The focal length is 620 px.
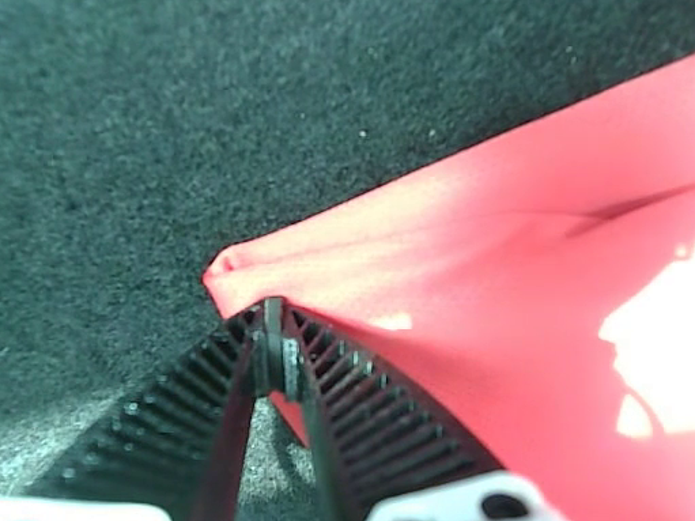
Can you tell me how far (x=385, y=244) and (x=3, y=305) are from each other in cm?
7.5

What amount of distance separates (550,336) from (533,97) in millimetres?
48

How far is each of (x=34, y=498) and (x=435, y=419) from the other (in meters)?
0.056

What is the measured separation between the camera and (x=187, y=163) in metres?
0.107

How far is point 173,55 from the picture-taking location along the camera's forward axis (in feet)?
0.319

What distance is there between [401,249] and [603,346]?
46 mm

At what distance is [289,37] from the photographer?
3.78 inches

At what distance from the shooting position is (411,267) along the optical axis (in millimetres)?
116

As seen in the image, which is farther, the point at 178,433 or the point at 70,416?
the point at 70,416

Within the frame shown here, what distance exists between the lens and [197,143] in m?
0.105

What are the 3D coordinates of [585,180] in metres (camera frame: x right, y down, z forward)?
(0.043, -0.014, 0.112)

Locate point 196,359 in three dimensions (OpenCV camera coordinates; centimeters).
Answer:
(-2.6, 1.7, 10.7)

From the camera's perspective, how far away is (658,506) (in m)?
0.147

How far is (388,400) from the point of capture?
102 mm

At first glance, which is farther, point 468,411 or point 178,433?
point 468,411

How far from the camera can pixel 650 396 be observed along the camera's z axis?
0.437 ft

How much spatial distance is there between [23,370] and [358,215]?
0.255ft

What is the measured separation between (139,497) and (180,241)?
0.160 feet

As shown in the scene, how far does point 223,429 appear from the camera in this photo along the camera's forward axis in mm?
98

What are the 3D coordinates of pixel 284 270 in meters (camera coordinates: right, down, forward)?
(-0.012, 0.002, 0.116)

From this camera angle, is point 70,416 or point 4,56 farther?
point 70,416
